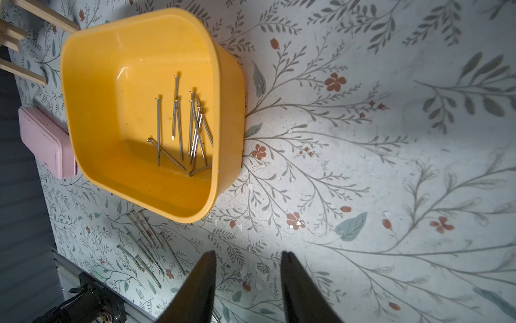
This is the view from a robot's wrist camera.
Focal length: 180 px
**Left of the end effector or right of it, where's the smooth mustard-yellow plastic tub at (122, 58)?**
left

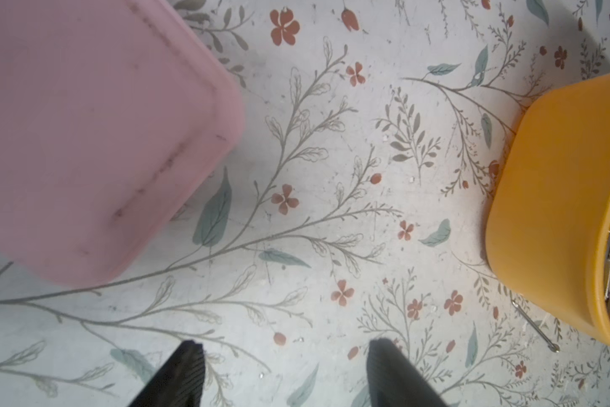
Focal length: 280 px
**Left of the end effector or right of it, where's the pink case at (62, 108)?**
left

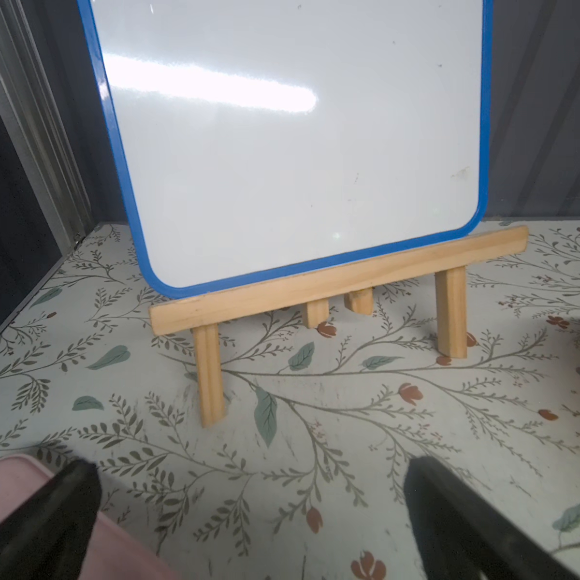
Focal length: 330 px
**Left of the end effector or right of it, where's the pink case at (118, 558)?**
left

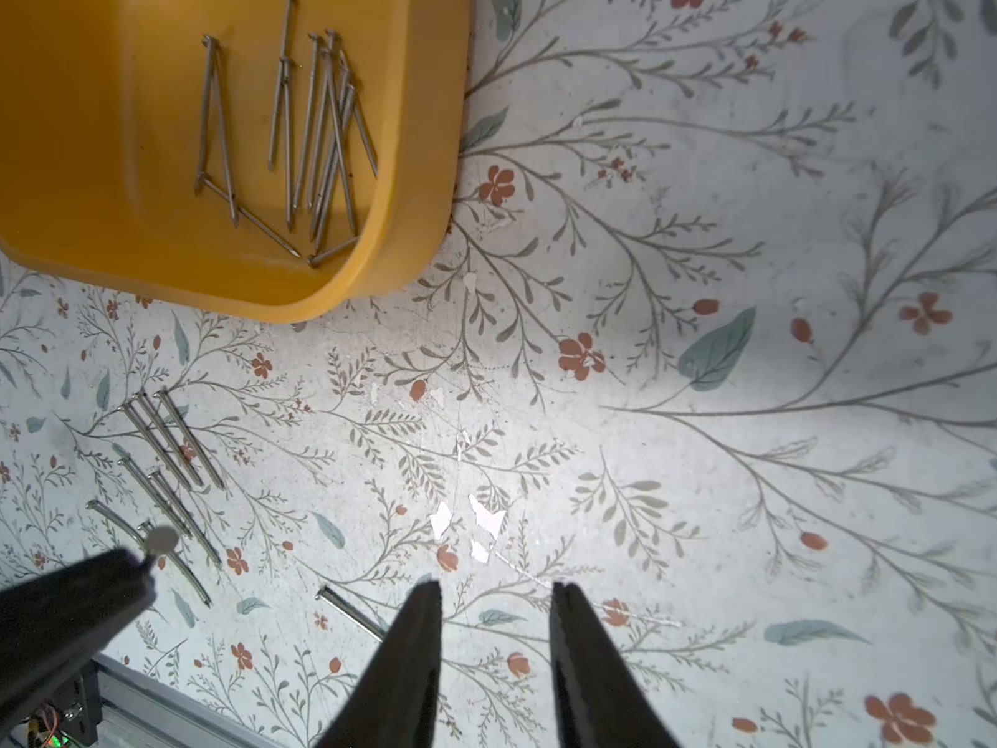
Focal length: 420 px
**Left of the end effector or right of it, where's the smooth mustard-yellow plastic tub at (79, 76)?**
left

